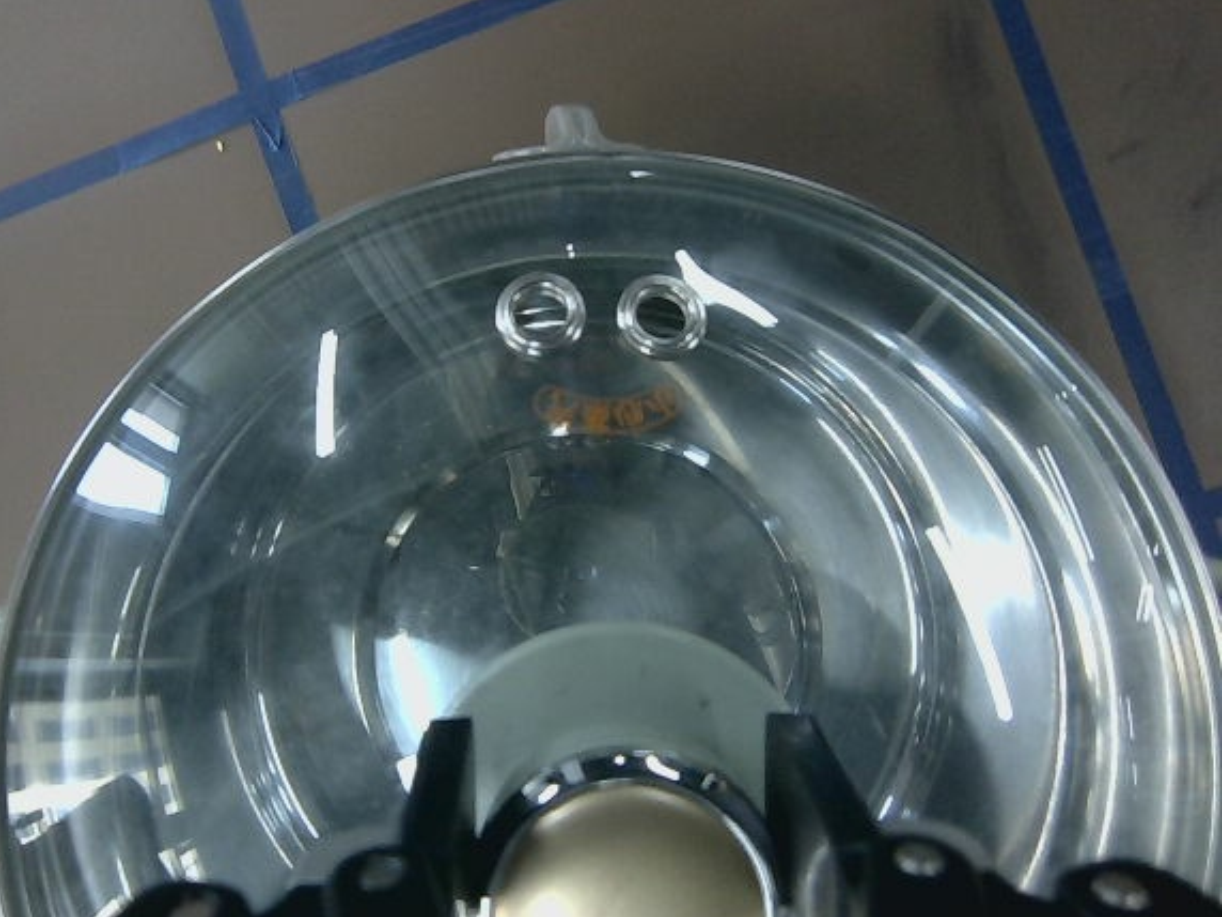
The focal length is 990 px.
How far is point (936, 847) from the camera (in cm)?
11.1
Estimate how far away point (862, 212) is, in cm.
19.5
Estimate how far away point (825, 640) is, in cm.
26.6
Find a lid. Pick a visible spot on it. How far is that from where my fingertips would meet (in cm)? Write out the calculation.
Where the fingertips would meet: at (618, 773), depth ≈ 16.0 cm
Lid: at (607, 385), depth ≈ 25.4 cm
Ahead = object depth - fingertip depth = 25.4 - 16.0 = 9.4 cm
Right of the fingertips ≈ 0.4 cm
Down from the fingertips ≈ -6.4 cm
Straight-line distance = √(ahead² + right² + down²) = √(9.4² + 0.4² + (-6.4)²) = 11.4 cm
